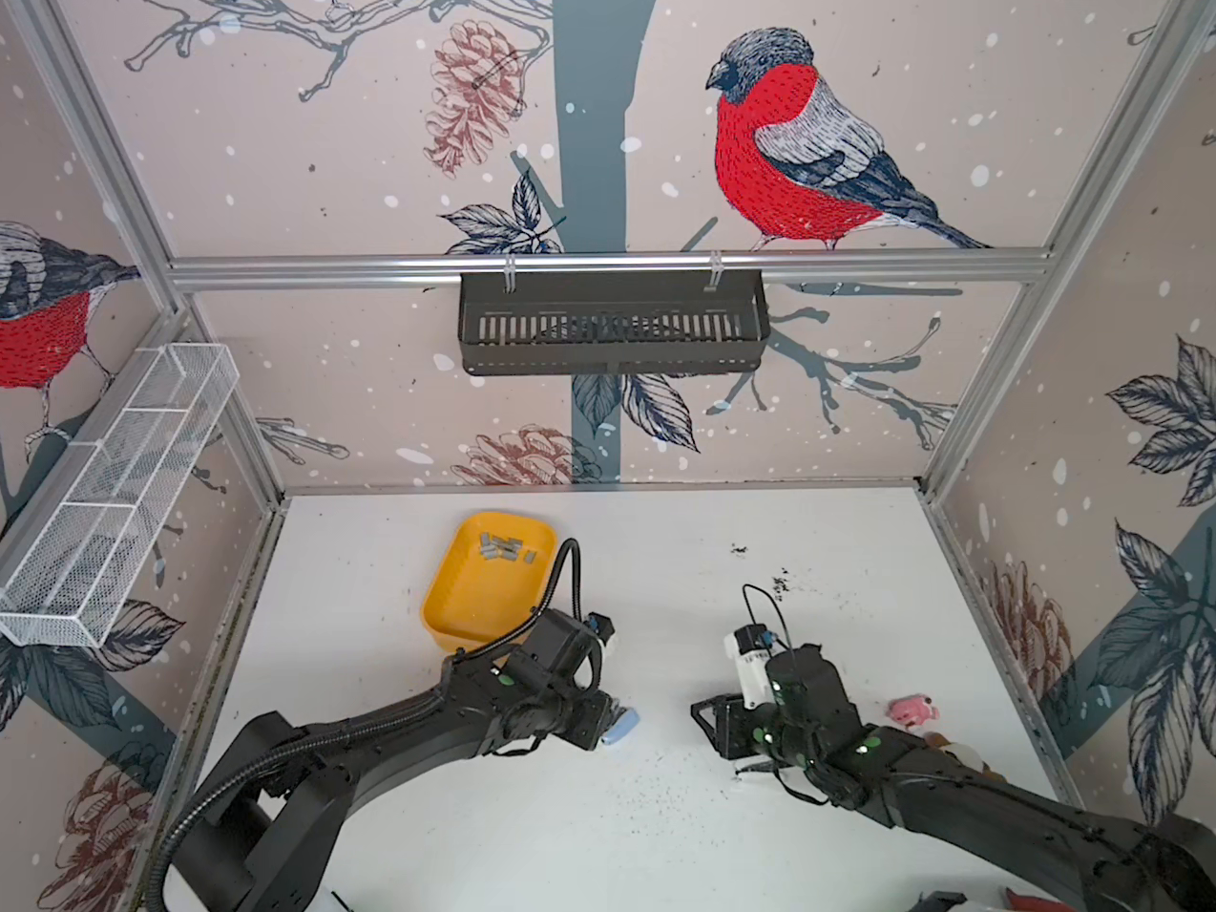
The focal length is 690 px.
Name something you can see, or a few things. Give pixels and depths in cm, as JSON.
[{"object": "staple strips in tray", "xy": [491, 546], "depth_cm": 114.7}, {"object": "white wire mesh shelf", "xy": [112, 488], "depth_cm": 80.1}]
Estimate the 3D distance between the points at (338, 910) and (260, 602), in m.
0.623
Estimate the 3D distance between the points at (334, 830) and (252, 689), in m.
0.594
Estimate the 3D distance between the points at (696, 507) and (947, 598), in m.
0.422
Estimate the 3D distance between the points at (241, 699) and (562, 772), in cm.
46.8
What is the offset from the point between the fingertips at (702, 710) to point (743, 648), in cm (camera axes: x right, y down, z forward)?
3.1, -8.9, -8.2
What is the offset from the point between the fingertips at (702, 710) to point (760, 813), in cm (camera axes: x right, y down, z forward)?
7.2, 12.9, -0.4
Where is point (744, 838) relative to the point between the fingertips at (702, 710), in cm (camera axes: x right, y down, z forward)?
4.8, 15.4, -1.9
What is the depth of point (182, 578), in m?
1.021
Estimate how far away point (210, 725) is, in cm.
97.4
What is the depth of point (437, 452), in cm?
122.7
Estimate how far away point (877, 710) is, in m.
0.958
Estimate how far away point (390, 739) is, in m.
0.520
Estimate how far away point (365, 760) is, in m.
0.490
